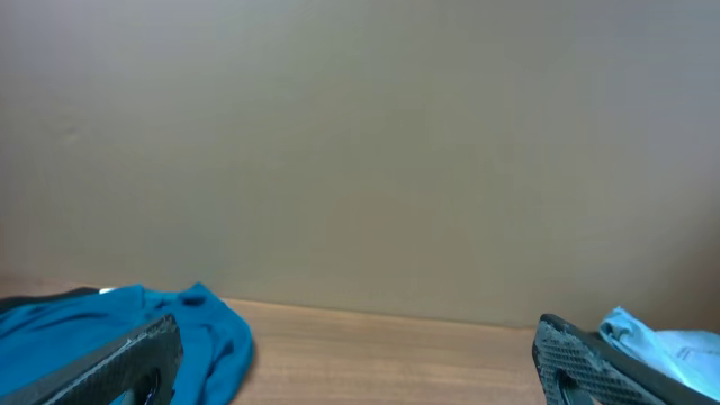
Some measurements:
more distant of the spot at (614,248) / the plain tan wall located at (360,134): spot at (614,248)
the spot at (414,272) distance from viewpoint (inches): 26.3
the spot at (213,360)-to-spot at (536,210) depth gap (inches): 7.7
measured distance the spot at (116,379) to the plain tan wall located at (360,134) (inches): 20.7
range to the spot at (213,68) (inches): 20.5
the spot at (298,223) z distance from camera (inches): 24.2
